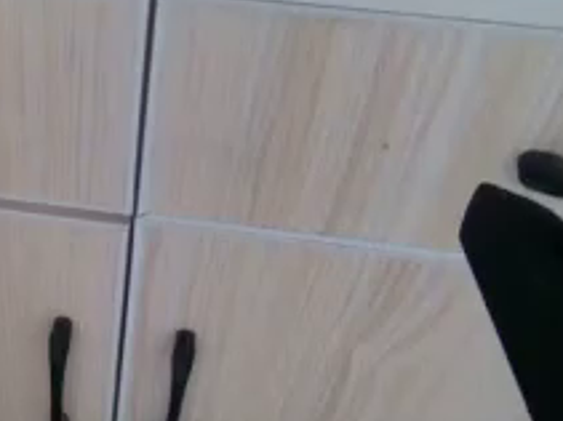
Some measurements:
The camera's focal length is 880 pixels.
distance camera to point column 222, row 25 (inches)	13
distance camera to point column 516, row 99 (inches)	15
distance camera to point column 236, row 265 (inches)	17
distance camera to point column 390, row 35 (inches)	14
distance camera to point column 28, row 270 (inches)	18
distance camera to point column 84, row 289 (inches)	18
